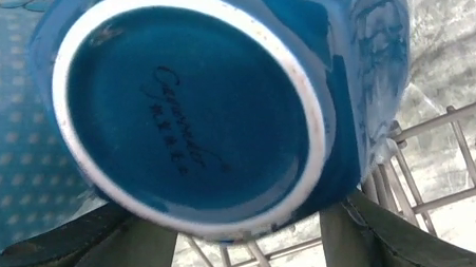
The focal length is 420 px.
Question: How far does the light blue cup located at x=0, y=182 lie from the point of view of this shot?
Answer: ~3.8 inches.

Question: Which way is the light blue cup located at x=0, y=182 from the gripper, left or right?
Answer: Left.

